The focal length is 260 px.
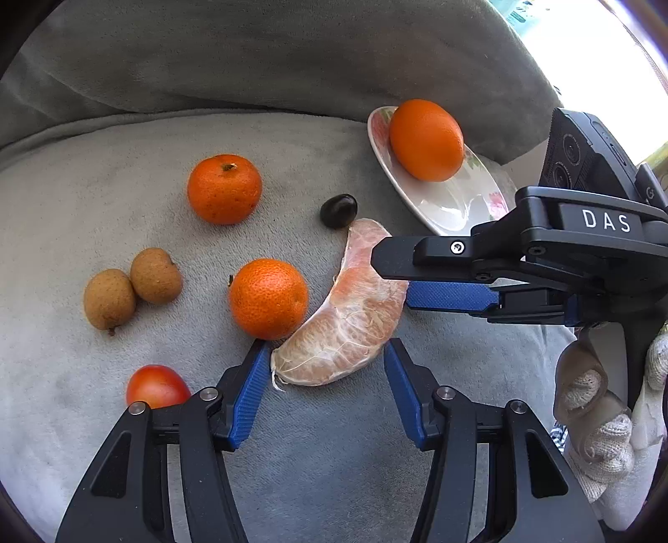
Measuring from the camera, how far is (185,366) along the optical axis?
4.02 inches

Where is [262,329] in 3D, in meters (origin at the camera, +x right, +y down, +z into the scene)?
(-0.028, 0.022, 0.103)

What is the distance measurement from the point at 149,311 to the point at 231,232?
0.205ft

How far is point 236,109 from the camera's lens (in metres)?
0.17

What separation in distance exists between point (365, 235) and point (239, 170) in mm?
84

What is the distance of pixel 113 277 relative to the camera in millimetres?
84

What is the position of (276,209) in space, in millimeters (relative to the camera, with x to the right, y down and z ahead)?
(-32, -42, 151)

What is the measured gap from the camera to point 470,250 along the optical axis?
0.08 meters

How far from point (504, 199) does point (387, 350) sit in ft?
1.15

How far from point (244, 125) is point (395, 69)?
14.3 cm

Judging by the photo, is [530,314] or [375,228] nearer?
[530,314]

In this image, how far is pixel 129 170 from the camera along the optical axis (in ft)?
0.39

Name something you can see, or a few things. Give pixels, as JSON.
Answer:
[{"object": "grey cushion", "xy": [104, 200]}]

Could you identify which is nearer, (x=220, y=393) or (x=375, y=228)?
(x=220, y=393)

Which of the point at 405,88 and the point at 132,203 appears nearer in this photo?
the point at 132,203

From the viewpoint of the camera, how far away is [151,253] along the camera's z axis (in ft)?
0.31

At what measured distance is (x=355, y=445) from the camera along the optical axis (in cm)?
11.6

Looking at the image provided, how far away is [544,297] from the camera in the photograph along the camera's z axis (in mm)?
107
